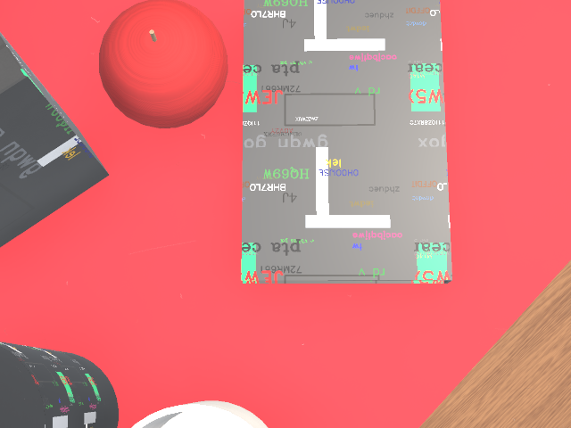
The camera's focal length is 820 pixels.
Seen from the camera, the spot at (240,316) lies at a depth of 490 millimetres.
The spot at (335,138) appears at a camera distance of 496 millimetres.
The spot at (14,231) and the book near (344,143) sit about 206 millimetres from each other.
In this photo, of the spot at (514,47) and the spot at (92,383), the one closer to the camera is the spot at (92,383).
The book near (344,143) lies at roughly 495 millimetres from the camera.
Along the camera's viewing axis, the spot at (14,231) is 490 millimetres out.
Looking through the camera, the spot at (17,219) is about 476 millimetres away.
